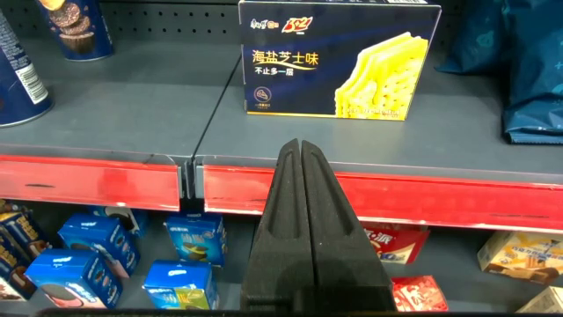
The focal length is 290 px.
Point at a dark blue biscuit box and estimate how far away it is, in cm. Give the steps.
Position in the image: (339, 60)
Opposite edges: (243, 60), (425, 60)
Apparent span = 425 − 243 = 182 px
Real span ≈ 16.4 cm
Depth = focal length × real span ÷ apparent span = 290 × 16.4 ÷ 182 = 26.1 cm
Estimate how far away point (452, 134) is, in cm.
27.5
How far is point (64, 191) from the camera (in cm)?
26.1
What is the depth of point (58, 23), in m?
0.37
